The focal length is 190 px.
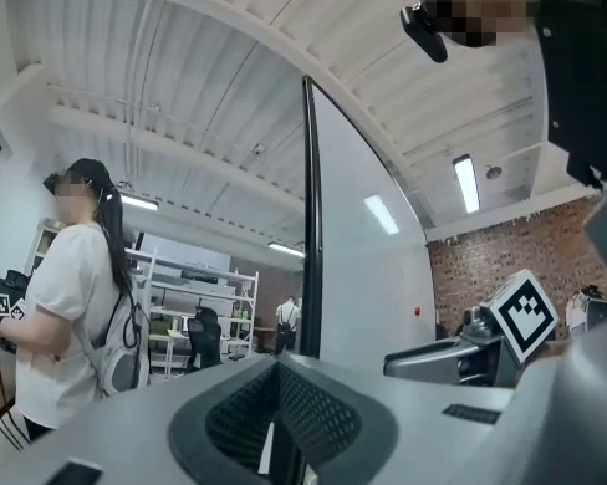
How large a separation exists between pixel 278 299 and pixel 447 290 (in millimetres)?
3874

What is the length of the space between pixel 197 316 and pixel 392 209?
2280mm

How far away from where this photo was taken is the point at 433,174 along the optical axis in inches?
100.16

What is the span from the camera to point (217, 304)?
4269 millimetres

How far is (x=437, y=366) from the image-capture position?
140 millimetres

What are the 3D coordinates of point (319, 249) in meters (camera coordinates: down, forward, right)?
(0.009, 0.251, 0.021)

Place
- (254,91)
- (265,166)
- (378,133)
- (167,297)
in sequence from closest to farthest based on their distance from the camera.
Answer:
1. (254,91)
2. (378,133)
3. (265,166)
4. (167,297)

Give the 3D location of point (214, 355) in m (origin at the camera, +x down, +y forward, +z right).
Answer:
(1.362, 1.863, -1.047)

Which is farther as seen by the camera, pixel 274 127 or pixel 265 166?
pixel 265 166

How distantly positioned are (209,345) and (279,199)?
7.558 ft

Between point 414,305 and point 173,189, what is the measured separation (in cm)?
370.7

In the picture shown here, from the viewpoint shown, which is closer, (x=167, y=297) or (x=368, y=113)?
(x=368, y=113)

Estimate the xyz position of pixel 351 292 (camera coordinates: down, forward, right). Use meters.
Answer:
(0.079, 0.291, 0.077)

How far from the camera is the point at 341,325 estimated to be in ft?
0.82

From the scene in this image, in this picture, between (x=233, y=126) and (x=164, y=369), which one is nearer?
(x=233, y=126)

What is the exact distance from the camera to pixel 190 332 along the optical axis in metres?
1.88

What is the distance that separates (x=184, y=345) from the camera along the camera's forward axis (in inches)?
123.65

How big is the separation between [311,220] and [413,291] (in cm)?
59.7

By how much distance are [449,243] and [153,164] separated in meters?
5.32

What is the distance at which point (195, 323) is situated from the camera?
1910 millimetres

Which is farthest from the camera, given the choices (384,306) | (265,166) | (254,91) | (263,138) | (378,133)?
(265,166)

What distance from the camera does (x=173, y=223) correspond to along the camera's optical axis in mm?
3476

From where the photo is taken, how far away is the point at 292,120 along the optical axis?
1.90 m
